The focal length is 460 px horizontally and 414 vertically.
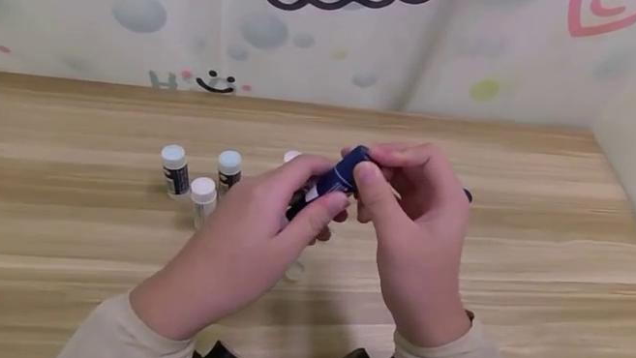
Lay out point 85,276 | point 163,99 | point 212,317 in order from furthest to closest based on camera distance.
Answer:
point 163,99, point 85,276, point 212,317

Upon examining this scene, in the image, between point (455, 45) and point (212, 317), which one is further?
point (455, 45)

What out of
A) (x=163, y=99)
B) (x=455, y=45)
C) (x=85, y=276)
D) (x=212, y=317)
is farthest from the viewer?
(x=163, y=99)

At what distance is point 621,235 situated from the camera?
25.17 inches

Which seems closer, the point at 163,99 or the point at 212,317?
the point at 212,317

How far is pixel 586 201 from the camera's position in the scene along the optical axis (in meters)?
0.663

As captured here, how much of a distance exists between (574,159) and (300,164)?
0.566 meters

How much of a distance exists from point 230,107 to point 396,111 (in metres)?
0.257

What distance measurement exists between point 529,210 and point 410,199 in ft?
1.184

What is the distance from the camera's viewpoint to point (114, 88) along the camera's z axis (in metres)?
0.678

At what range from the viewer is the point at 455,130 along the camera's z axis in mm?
698

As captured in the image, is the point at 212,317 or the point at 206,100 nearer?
the point at 212,317

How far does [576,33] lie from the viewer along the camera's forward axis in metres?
0.590

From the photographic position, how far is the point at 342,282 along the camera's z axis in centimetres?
53.0

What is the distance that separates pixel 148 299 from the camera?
0.994 feet

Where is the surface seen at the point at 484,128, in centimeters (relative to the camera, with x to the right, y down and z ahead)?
(26.4, -8.8, 71.2)

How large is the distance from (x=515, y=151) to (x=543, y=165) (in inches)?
1.81

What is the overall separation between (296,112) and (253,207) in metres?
0.402

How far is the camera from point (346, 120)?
0.691 meters

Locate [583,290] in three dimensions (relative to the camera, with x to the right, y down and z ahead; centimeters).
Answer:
(33.7, 15.5, 57.9)

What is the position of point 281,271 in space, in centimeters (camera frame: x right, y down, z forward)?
(-2.4, 6.6, 31.1)

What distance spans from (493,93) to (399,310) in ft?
1.674

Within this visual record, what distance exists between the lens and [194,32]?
583mm
